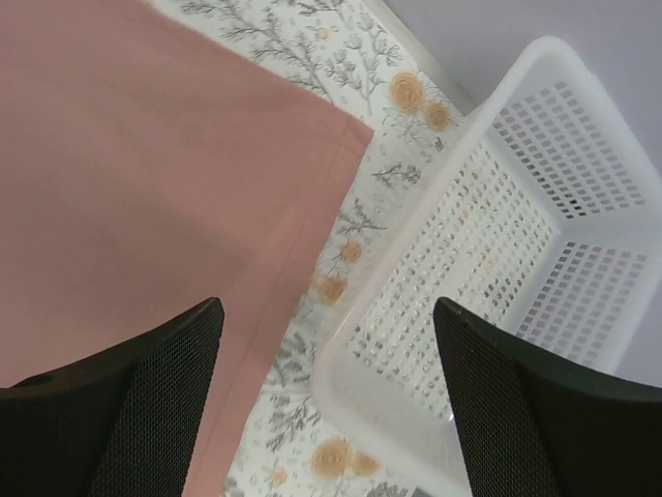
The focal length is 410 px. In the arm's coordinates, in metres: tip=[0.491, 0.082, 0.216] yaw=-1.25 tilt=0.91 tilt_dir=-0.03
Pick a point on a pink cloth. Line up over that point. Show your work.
Pink cloth: at (173, 176)
Going straight down, the gripper lands at: (230, 267)
Gap right in the picture: about -0.044 m
Gap up in the picture: about 0.071 m
Picture right, in the arm's axes = (cos(yaw), sin(yaw)) = (cos(-1.25), sin(-1.25)) = (0.315, -0.949)
Picture up, in the arm's axes = (-sin(yaw), cos(yaw)) = (0.949, 0.315)
Move = gap right * picture right + gap up * picture up = -0.044 * (0.315, -0.949) + 0.071 * (0.949, 0.315) = (0.054, 0.064) m
Goal = tip + move = (0.491, 0.082) + (0.054, 0.064) = (0.545, 0.146) m
Distance to move = sqrt(0.054^2 + 0.064^2) = 0.084 m
Lined up already (within 0.02 m)? 0.084 >= 0.02, so no
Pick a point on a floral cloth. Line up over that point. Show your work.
Floral cloth: at (327, 46)
Going straight down, the gripper lands at: (230, 267)
Gap right in the picture: about 0.083 m
Gap up in the picture: about 0.192 m
Picture right, in the arm's axes = (cos(yaw), sin(yaw)) = (cos(-1.25), sin(-1.25)) = (0.315, -0.949)
Picture up, in the arm's axes = (-sin(yaw), cos(yaw)) = (0.949, 0.315)
Move = gap right * picture right + gap up * picture up = 0.083 * (0.315, -0.949) + 0.192 * (0.949, 0.315) = (0.208, -0.018) m
Goal = tip + move = (0.491, 0.082) + (0.208, -0.018) = (0.699, 0.064) m
Distance to move = sqrt(0.208^2 + (-0.018)^2) = 0.209 m
Lined up already (within 0.02 m)? 0.209 >= 0.02, so no
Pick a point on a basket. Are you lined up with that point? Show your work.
Basket: at (534, 228)
Going straight down, the gripper lands at: (230, 267)
Gap right in the picture: about 0.339 m
Gap up in the picture: about 0.036 m
Picture right, in the arm's axes = (cos(yaw), sin(yaw)) = (cos(-1.25), sin(-1.25)) = (0.315, -0.949)
Picture up, in the arm's axes = (-sin(yaw), cos(yaw)) = (0.949, 0.315)
Move = gap right * picture right + gap up * picture up = 0.339 * (0.315, -0.949) + 0.036 * (0.949, 0.315) = (0.141, -0.310) m
Goal = tip + move = (0.491, 0.082) + (0.141, -0.310) = (0.632, -0.228) m
Distance to move = sqrt(0.141^2 + (-0.310)^2) = 0.341 m
Lined up (within 0.02 m)? 0.341 >= 0.02, so no
